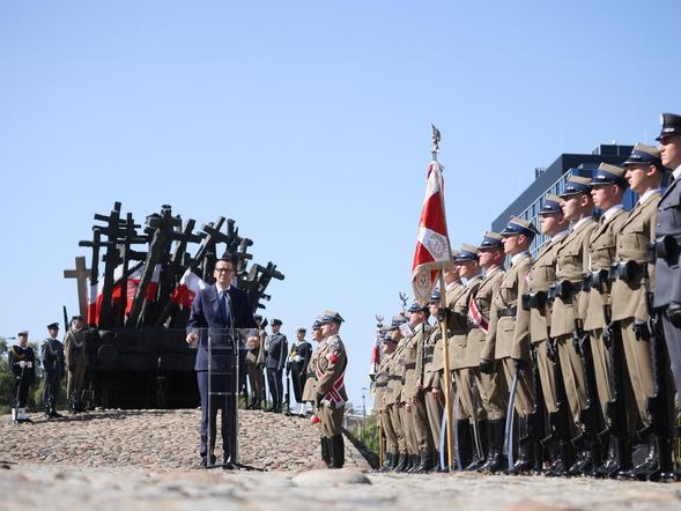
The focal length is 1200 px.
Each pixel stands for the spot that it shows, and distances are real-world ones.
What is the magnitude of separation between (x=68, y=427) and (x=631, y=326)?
1605cm

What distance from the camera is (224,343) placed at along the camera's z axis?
1177 cm

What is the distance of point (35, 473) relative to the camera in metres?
7.21

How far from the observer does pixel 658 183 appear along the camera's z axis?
30.8ft

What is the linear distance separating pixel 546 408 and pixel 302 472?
3.47 m

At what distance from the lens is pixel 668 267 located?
839 centimetres

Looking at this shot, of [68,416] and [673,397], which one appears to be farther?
[68,416]

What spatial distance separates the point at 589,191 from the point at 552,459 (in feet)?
8.33

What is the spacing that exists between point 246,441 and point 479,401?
852cm

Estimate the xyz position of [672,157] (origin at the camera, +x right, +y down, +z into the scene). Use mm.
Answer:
(2427, -715, 8733)

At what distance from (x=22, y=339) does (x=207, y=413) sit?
1662 centimetres

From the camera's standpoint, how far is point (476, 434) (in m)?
12.5

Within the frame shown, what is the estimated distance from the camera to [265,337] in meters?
29.0

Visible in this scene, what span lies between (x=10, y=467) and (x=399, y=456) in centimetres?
1017

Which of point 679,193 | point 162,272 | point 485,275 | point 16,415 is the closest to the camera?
point 679,193

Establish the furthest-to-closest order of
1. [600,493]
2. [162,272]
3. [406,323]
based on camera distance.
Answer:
[162,272]
[406,323]
[600,493]

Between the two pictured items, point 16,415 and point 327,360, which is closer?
point 327,360

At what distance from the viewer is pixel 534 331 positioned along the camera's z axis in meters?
10.7

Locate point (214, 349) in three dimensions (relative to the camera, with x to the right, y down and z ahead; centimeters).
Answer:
(-123, 92, 1174)

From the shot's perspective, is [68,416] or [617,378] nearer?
[617,378]

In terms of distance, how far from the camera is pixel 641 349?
895cm

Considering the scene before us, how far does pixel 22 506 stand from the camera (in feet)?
15.3

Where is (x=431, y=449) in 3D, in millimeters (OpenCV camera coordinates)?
(1189, 2521, 15586)
